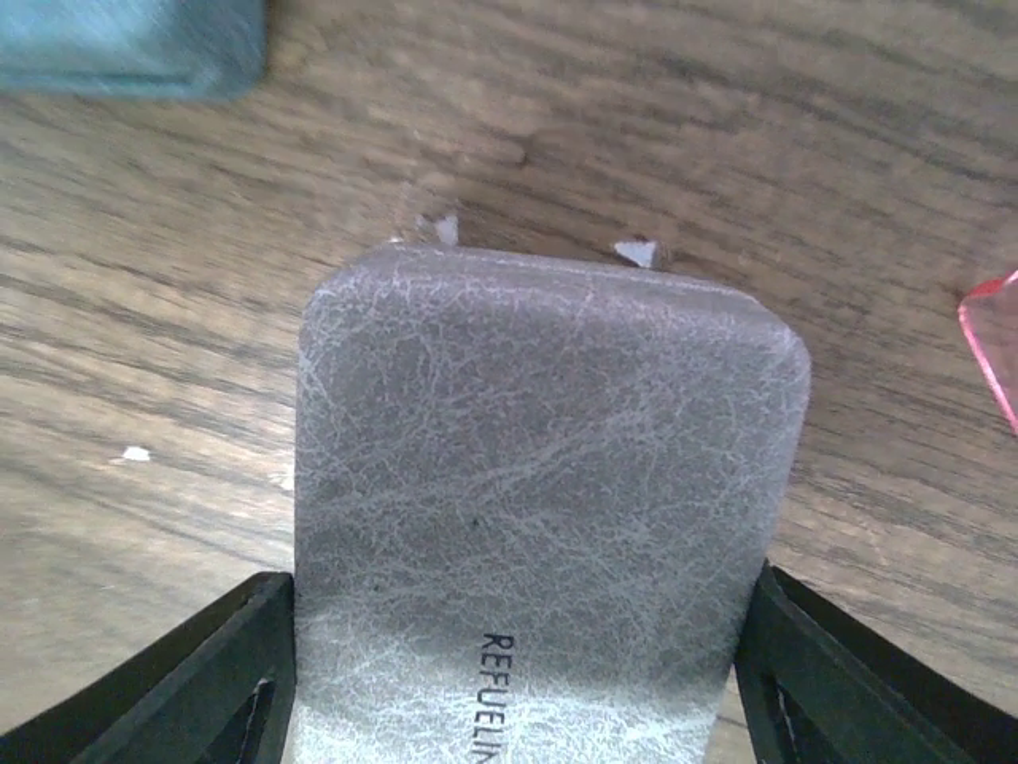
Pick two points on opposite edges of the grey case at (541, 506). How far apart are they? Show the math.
Real size ≈ 6.3 cm
Edge pixels: (295, 503), (776, 509)
Apparent size = sqrt((776 - 295)^2 + (509 - 503)^2) = 481 px
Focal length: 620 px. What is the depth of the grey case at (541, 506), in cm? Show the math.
Depth = focal length * real size / apparent size = 620 * 6.3 / 481 = 8.1 cm
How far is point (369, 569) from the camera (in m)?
0.08
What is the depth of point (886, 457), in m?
0.12
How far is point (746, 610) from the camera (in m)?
0.09
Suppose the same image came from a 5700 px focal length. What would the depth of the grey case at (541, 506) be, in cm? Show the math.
Depth = focal length * real size / apparent size = 5700 * 6.3 / 481 = 74.7 cm
